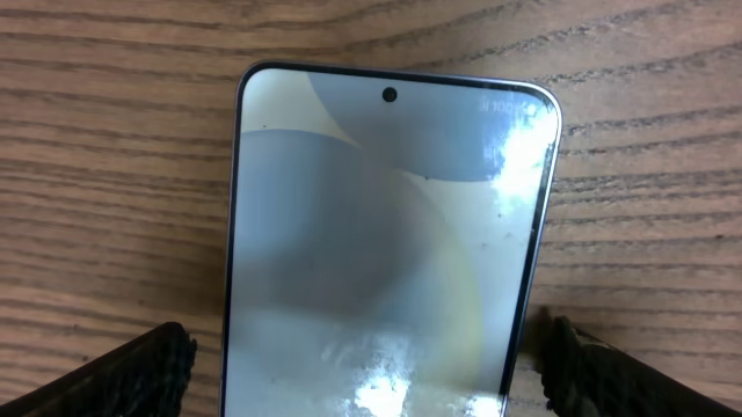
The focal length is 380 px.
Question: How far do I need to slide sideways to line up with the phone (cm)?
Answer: 0.4 cm to the right.

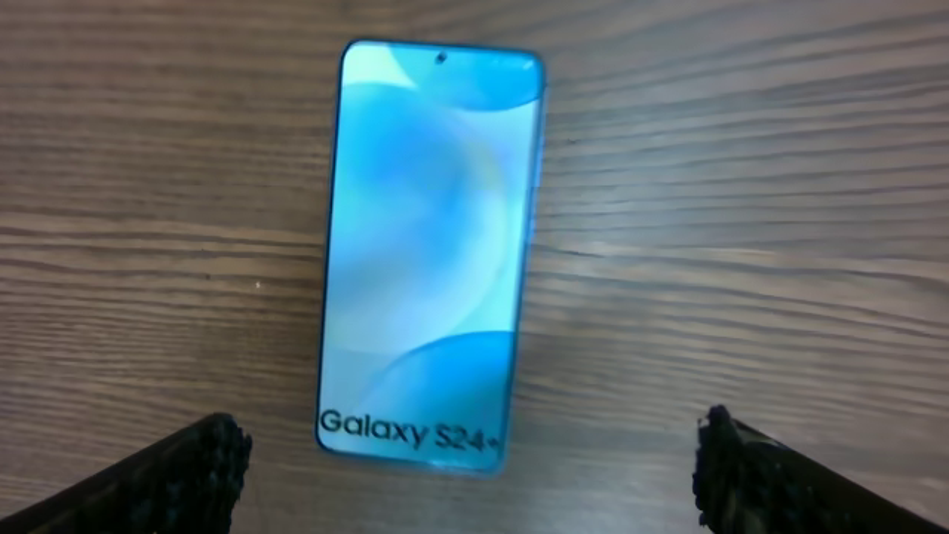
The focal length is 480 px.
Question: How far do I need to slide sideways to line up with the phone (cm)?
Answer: 1.6 cm to the left.

